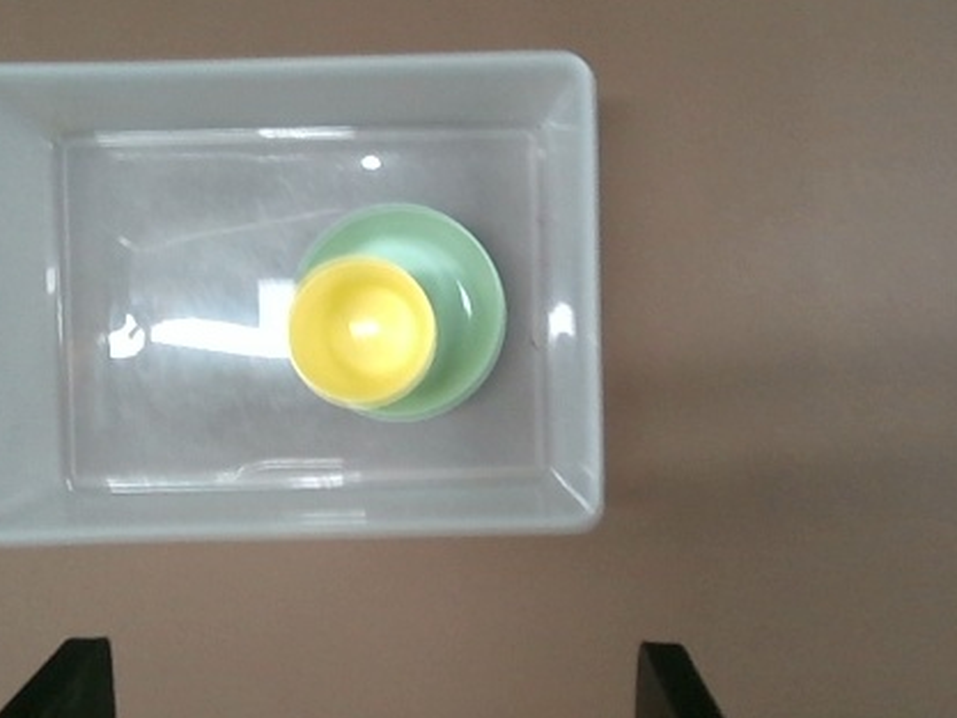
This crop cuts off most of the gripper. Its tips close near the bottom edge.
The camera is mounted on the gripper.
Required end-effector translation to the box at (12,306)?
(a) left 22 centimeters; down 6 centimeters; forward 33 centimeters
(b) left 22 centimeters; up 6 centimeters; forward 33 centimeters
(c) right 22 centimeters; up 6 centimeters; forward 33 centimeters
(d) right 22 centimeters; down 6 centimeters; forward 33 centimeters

b

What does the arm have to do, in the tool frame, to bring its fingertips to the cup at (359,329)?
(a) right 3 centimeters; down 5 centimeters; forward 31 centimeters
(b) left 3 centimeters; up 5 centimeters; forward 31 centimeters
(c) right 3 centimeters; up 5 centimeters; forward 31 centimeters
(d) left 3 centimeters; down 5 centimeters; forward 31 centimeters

b

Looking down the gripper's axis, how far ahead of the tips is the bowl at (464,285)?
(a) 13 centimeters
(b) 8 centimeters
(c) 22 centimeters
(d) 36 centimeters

d

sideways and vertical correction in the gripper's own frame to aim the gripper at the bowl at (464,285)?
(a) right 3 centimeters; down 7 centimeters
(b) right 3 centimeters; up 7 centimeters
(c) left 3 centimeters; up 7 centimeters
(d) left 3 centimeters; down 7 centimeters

b

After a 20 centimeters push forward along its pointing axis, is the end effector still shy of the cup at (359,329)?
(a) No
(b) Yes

b

